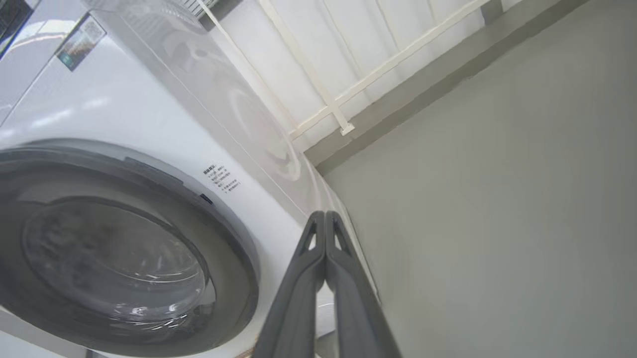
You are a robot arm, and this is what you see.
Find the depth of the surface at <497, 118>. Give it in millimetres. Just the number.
728
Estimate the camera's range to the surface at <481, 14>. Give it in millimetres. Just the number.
1070
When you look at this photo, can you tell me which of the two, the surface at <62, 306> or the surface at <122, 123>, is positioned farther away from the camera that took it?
surface at <62, 306>
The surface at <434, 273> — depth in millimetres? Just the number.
531
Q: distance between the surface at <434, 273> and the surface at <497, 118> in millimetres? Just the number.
523
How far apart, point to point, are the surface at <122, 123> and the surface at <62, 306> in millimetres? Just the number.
392
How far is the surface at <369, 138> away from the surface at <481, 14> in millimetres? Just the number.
767
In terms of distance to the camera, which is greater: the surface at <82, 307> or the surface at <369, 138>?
surface at <369, 138>
